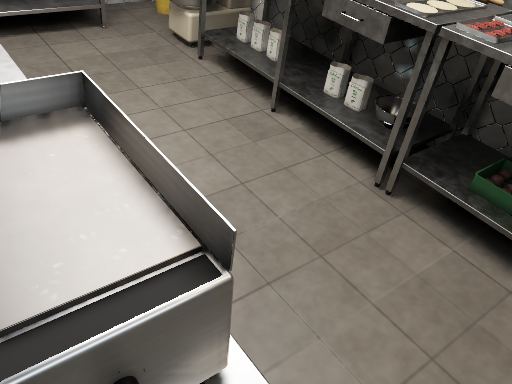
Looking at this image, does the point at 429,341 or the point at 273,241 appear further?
the point at 273,241

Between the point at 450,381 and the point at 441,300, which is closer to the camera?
the point at 450,381

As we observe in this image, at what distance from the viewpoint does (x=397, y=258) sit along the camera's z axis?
82.21 inches

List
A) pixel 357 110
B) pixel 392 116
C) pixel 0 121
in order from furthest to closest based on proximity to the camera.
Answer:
pixel 357 110
pixel 392 116
pixel 0 121

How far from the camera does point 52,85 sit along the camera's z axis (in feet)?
2.188

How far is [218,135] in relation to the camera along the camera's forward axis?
2.732 m

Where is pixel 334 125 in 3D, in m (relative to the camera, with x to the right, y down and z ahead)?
(0.517, -0.438, 3.006)

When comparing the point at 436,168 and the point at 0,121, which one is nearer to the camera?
the point at 0,121

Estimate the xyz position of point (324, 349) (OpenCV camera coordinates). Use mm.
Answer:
(250, 574, 1666)

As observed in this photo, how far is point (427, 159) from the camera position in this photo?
2.381 metres

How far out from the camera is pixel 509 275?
2090mm

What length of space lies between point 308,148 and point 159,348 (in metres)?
2.351

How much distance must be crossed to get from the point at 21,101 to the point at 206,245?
1.198 ft

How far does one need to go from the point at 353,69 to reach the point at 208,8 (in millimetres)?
1330

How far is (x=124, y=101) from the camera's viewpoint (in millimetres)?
2915

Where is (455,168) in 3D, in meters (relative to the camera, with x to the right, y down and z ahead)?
(1.024, -0.121, 2.344)

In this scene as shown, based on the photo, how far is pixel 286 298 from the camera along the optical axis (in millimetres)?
1828

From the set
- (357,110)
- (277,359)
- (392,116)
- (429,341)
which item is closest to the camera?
(277,359)

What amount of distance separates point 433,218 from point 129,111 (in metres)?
1.872

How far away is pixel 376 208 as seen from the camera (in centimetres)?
236.2

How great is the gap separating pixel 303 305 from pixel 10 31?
321.8 centimetres

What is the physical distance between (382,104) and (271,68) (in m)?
0.814

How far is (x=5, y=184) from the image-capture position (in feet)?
1.768
